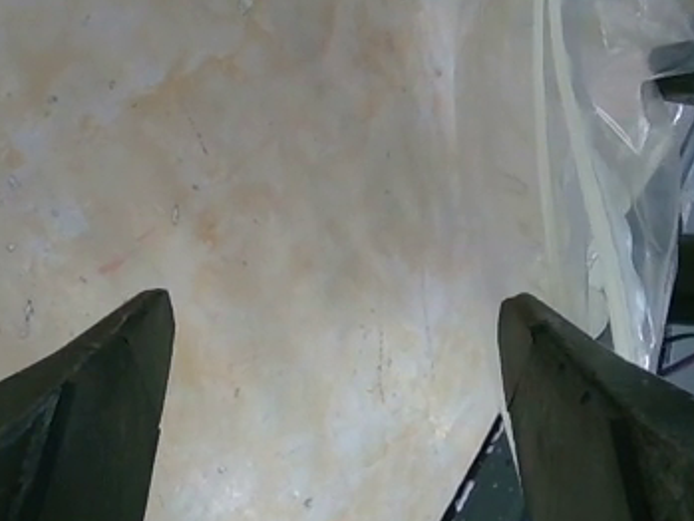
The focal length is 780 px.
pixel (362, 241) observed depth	14 inches.
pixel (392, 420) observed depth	14 inches.
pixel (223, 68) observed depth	11 inches.
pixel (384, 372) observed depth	14 inches.
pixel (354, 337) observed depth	13 inches.
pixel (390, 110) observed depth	14 inches.
